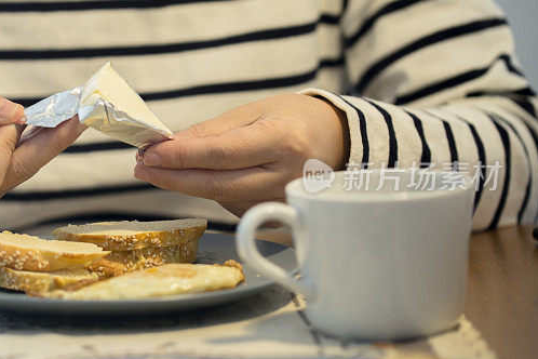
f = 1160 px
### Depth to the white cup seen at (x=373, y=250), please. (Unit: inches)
Measured from the camera, the white cup seen at (x=373, y=250) is 23.2 in away.

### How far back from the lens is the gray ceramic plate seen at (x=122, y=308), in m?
The z-distance from the camera to the gray ceramic plate seen at (x=122, y=308) is 0.611 m.

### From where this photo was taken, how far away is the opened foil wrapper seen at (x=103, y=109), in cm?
The depth of the opened foil wrapper seen at (x=103, y=109) is 71.3 cm.

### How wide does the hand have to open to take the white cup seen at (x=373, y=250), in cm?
The estimated width of the white cup seen at (x=373, y=250) is 11.7 cm.

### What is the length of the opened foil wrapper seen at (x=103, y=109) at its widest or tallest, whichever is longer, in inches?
End to end, the opened foil wrapper seen at (x=103, y=109) spans about 3.7 in.

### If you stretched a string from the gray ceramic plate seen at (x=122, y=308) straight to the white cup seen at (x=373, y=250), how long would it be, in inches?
Between the gray ceramic plate seen at (x=122, y=308) and the white cup seen at (x=373, y=250), the distance is 5.2 in.

